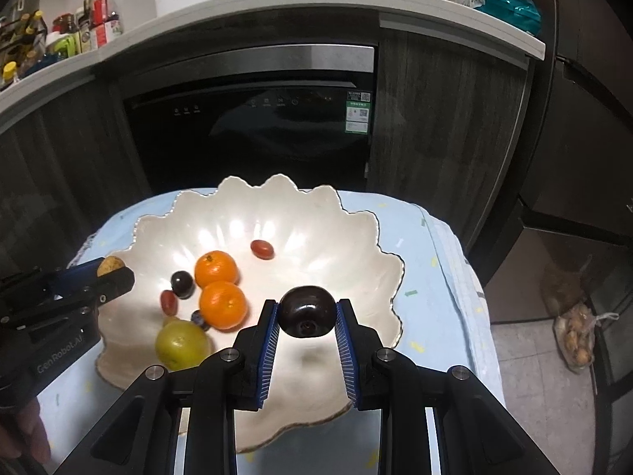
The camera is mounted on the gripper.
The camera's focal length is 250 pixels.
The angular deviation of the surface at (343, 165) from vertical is 1°.
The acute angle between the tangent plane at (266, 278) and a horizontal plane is 2°.
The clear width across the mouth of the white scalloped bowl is 0.26 metres.
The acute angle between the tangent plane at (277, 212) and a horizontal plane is 47°.
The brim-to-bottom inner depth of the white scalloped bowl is 0.06 metres.
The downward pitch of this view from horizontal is 46°.
